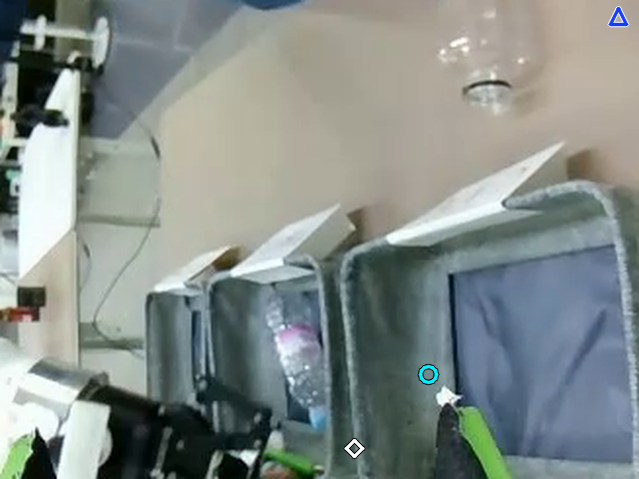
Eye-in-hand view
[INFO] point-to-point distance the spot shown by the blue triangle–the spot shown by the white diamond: 38 centimetres
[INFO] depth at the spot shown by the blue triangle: 45 centimetres
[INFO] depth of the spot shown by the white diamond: 56 centimetres
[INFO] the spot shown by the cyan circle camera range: 59 centimetres
